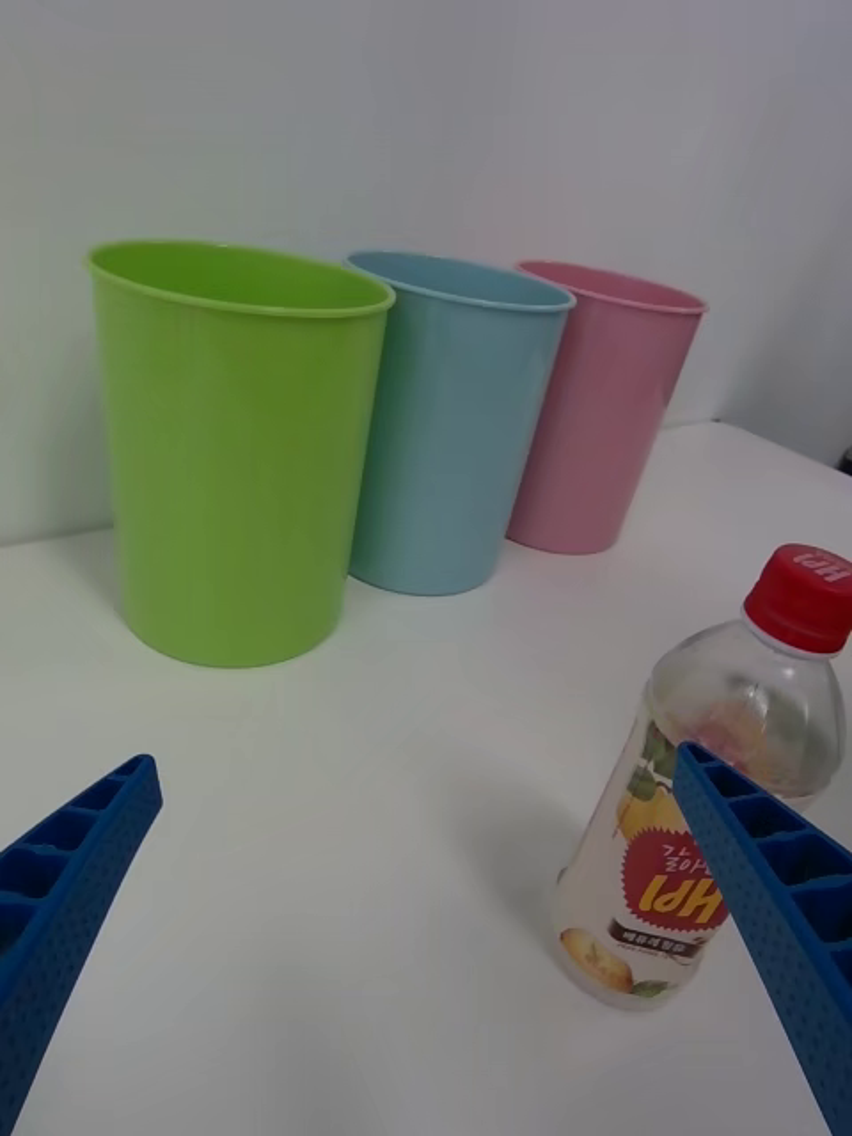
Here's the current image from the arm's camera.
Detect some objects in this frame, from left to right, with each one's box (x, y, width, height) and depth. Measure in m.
green trash bin: [89, 241, 305, 426], 0.341 m
blue trash bin: [348, 250, 227, 345], 0.436 m
pink trash bin: [508, 261, 198, 293], 0.534 m
plastic bottle: [554, 545, 298, 465], 0.265 m

